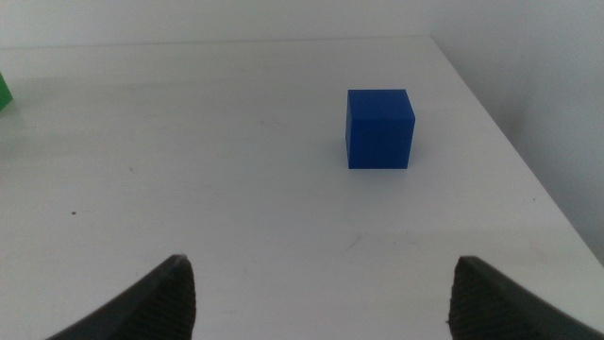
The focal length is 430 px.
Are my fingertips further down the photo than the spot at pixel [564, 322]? no
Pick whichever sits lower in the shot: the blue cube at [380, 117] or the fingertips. the fingertips
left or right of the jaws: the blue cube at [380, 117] right
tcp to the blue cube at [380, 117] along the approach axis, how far 235mm
